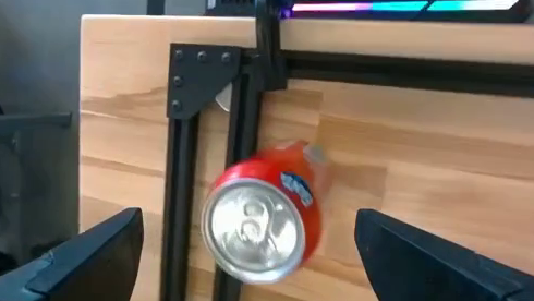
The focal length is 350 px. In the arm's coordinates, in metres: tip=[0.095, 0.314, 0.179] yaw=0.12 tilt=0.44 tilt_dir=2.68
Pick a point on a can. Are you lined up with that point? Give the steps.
Can: pixel (261, 214)
Spot straight below the gripper: (288, 188)
Error right in the image ≈ -0.014 m
Error up in the image ≈ -0.013 m
Image right, in the arm's axes = (cos(yaw), sin(yaw)) = (cos(0.12), sin(0.12)) = (0.993, 0.120)
Image up, in the arm's axes = (-sin(yaw), cos(yaw)) = (-0.120, 0.993)
Move = error right * image right + error up * image up = -0.014 * (0.993, 0.120) + (-0.013) * (-0.120, 0.993) = (-0.012, -0.015) m
Target = tip + move = (0.095, 0.314) + (-0.012, -0.015) = (0.083, 0.299) m
Length of the move = sqrt((-0.012)^2 + (-0.015)^2) = 0.019 m
Lined up (within 0.02 m)? 0.019 < 0.02, so yes
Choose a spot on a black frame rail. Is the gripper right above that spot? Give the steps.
Black frame rail: pixel (209, 67)
Spot straight below the gripper: (288, 188)
Error right in the image ≈ -0.081 m
Error up in the image ≈ 0.074 m
Image right, in the arm's axes = (cos(yaw), sin(yaw)) = (cos(0.12), sin(0.12)) = (0.993, 0.120)
Image up, in the arm's axes = (-sin(yaw), cos(yaw)) = (-0.120, 0.993)
Move = error right * image right + error up * image up = -0.081 * (0.993, 0.120) + 0.074 * (-0.120, 0.993) = (-0.089, 0.064) m
Target = tip + move = (0.095, 0.314) + (-0.089, 0.064) = (0.006, 0.378) m
Length of the move = sqrt((-0.089)^2 + 0.064^2) = 0.110 m
Lined up (within 0.02 m)? 0.110 >= 0.02, so no
